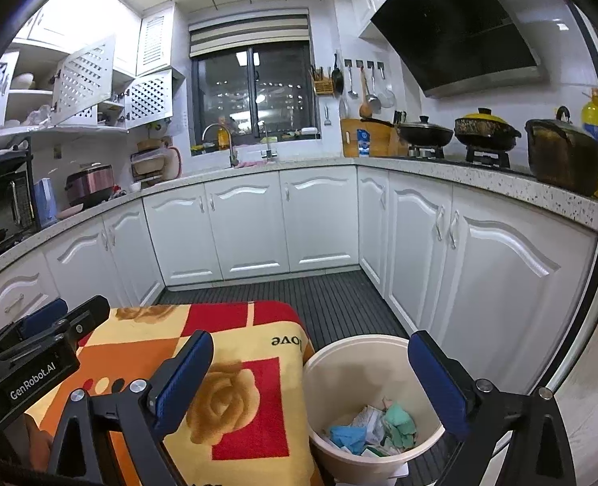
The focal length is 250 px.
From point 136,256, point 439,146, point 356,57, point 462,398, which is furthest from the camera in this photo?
point 356,57

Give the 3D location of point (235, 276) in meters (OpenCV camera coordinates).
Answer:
(-0.426, 0.222, 1.605)

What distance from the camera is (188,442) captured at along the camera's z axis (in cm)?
19.5

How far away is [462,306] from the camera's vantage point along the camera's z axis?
0.571 meters

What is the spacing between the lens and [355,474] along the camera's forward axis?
259 mm

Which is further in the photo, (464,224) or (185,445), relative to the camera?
(464,224)

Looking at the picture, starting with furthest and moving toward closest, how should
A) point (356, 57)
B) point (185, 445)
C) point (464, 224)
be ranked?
1. point (356, 57)
2. point (464, 224)
3. point (185, 445)

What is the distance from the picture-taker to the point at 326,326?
1.151 m

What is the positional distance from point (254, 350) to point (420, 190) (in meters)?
0.721

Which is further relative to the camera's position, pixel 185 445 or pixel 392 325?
pixel 392 325

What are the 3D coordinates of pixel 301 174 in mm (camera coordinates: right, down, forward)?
(15, -406, 1424)

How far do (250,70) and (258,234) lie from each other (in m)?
1.499

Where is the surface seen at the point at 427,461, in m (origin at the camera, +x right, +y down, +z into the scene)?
(0.349, 0.583, 0.401)

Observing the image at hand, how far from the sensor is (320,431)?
1.413 ft

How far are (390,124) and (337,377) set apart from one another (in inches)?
45.95

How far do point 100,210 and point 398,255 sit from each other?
56.01 inches

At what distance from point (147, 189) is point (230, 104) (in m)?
1.063

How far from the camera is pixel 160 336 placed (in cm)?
38.6

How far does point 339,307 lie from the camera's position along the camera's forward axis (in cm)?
128.2

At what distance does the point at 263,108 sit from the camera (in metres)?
1.903

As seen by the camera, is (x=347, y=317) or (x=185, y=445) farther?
(x=347, y=317)

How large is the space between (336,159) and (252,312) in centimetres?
117.2

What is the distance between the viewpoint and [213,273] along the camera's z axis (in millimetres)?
1587
